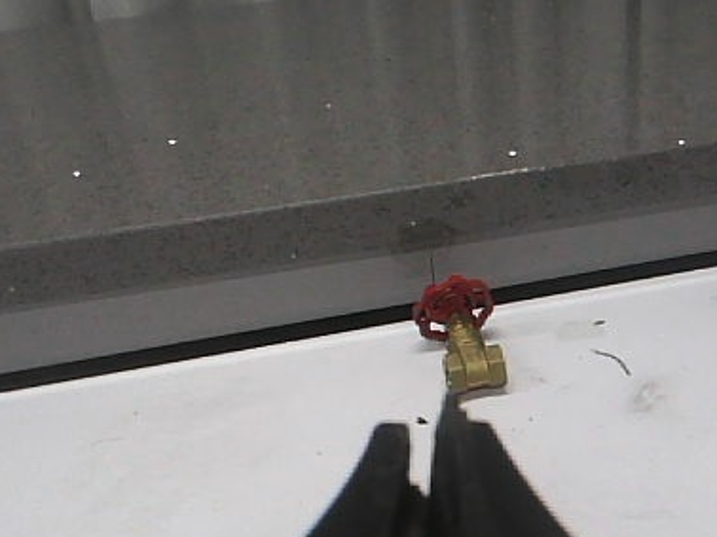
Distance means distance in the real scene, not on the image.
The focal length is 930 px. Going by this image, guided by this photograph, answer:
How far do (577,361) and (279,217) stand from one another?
204mm

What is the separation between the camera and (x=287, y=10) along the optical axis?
3.583 ft

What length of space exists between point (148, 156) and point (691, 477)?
1.428ft

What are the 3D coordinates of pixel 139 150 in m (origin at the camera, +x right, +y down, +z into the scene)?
(-0.160, -0.086, 0.704)

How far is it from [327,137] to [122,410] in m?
0.243

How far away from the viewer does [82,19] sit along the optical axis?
1.147 meters

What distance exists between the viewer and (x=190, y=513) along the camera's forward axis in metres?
0.483

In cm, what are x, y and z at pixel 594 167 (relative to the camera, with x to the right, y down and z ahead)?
(15.2, -6.5, 59.1)

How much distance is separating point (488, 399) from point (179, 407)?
18.5 centimetres

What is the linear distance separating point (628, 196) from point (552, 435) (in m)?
0.188

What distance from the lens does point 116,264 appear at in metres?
0.586

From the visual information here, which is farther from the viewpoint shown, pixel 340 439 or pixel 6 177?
pixel 6 177

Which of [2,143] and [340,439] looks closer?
[340,439]

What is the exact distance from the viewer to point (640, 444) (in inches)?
19.06

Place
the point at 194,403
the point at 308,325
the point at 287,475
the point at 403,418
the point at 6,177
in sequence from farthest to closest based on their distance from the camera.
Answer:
the point at 6,177 → the point at 308,325 → the point at 194,403 → the point at 403,418 → the point at 287,475

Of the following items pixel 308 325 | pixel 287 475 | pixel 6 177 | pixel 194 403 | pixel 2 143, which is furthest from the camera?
pixel 2 143

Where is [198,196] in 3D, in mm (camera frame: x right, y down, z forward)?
(-103, -46, 613)

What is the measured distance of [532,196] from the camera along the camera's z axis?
0.597 metres

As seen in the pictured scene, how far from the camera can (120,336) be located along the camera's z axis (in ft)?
2.006

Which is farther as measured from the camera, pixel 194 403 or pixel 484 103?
pixel 484 103

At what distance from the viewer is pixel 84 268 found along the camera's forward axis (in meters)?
0.585

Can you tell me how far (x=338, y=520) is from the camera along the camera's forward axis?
0.317 feet

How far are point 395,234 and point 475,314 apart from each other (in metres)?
0.076
